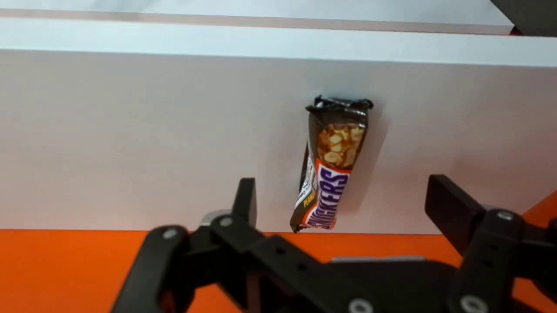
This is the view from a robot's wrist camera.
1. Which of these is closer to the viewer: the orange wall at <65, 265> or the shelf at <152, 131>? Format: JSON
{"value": "shelf"}
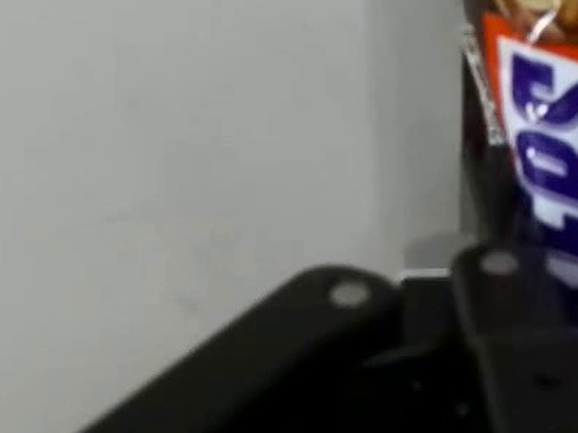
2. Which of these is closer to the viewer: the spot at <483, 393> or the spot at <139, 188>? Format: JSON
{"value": "spot at <483, 393>"}
